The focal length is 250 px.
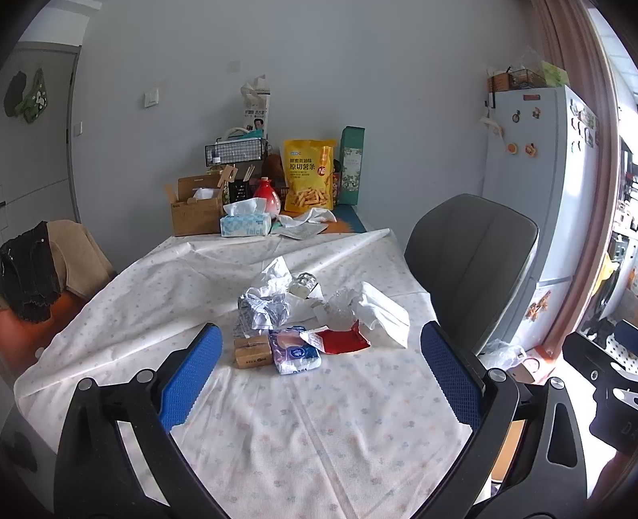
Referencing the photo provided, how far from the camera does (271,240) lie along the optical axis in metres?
0.675

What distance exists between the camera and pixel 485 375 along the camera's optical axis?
63 mm

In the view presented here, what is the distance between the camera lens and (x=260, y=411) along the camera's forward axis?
0.233 m

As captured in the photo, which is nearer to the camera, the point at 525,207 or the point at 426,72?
the point at 525,207

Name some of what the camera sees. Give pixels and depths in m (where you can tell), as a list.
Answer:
- red wrapper (344,342): 0.331 m
- white face mask (384,313): 0.345 m
- blue-white tissue pack (295,354): 0.292 m
- red bottle (267,195)
- yellow snack bag (308,181): 0.900 m
- small brown box (252,350): 0.286 m

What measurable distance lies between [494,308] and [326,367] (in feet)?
1.440

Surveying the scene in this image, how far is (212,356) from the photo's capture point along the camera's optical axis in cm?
10.0

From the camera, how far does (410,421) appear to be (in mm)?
218

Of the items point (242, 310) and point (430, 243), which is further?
point (430, 243)

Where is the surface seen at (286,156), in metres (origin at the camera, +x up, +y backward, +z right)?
(0.393, -0.883, -0.125)

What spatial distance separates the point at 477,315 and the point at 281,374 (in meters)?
0.529

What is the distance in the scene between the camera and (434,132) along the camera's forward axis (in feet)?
3.312

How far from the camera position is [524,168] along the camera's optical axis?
762 mm

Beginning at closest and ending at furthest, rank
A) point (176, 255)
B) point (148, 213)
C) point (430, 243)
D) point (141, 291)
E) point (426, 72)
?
point (141, 291) → point (176, 255) → point (430, 243) → point (426, 72) → point (148, 213)

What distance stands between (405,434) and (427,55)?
1434mm

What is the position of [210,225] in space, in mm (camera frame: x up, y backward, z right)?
(104, -707, -335)

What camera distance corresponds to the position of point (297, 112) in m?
0.988

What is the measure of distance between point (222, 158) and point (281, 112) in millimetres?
346
